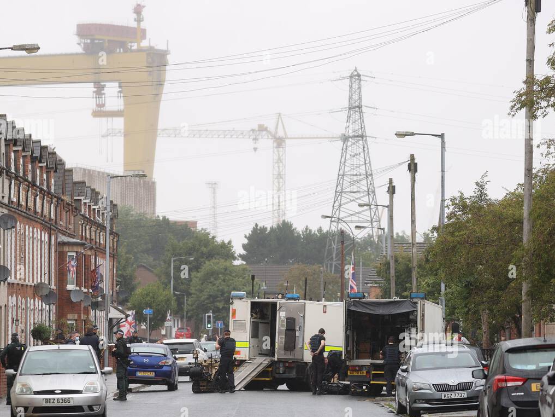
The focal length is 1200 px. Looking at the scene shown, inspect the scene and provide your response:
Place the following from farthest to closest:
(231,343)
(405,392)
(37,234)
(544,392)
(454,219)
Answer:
(37,234)
(454,219)
(231,343)
(405,392)
(544,392)

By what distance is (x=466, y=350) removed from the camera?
85.8 ft

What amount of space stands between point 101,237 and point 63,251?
16326 mm

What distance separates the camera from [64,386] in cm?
2127

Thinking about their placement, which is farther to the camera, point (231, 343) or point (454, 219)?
point (454, 219)

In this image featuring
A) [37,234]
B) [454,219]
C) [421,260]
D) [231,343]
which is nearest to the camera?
[231,343]

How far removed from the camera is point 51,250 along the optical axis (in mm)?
58943

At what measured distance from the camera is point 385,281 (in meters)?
71.1

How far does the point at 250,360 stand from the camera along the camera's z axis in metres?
37.6

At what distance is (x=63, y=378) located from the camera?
850 inches

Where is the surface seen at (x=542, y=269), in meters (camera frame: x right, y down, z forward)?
(6.06, 1.39, 27.36)

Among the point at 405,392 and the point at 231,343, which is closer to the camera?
the point at 405,392

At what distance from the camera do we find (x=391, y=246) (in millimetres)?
53996

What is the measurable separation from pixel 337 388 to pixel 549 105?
1314cm

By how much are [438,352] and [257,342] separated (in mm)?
13842

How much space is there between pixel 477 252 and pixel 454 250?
1686 mm

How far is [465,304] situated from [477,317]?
1837mm

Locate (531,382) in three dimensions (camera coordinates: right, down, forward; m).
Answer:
(3.46, 2.37, 16.26)

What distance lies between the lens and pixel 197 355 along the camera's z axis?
38256 mm

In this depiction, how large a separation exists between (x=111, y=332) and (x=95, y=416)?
51.5 meters

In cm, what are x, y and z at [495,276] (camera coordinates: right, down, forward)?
(689, 215, 3781)

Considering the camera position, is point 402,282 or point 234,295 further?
point 402,282

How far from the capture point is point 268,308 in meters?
39.2
